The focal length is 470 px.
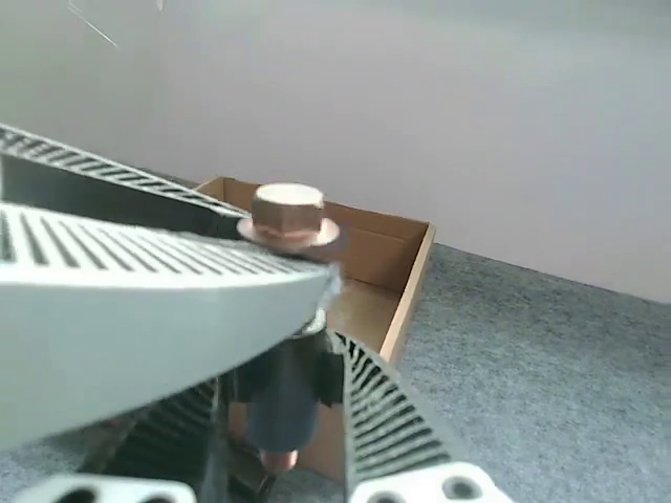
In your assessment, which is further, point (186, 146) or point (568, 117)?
point (186, 146)

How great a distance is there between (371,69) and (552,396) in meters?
0.295

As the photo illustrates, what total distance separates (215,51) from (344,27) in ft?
0.442

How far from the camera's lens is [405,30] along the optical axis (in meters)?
0.398

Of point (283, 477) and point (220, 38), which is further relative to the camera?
point (220, 38)

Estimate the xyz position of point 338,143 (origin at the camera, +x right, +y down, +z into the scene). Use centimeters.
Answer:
(1.1, -9.8, 46.2)

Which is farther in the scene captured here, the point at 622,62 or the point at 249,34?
the point at 249,34

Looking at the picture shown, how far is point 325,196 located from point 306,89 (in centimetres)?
10.7

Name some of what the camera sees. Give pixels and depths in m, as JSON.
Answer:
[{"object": "dark sleeve", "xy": [281, 383], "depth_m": 0.110}]

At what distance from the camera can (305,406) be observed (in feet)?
0.378

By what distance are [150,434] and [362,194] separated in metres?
0.406

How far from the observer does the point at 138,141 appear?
55.0 cm

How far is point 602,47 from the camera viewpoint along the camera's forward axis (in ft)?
1.157

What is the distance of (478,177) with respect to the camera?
1.400 ft

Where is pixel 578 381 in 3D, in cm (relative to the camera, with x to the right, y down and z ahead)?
(16.7, 9.2, 31.9)

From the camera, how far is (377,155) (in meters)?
0.453

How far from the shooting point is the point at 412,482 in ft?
0.238

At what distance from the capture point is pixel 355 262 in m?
0.394
